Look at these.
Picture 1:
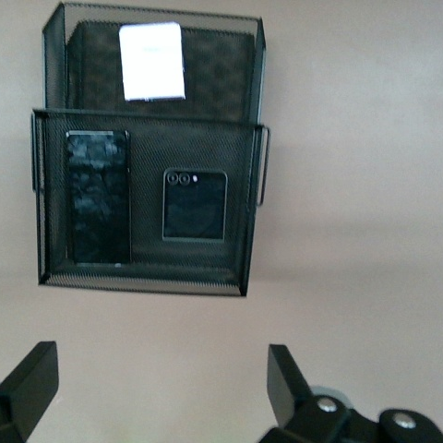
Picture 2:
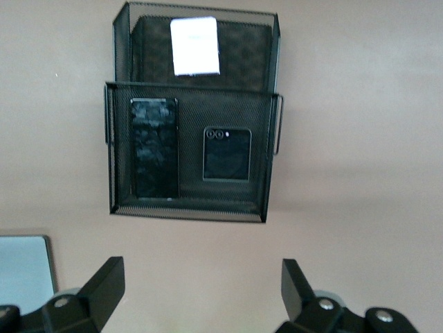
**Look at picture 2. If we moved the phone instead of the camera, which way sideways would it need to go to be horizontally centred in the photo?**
right

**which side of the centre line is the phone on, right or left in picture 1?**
left

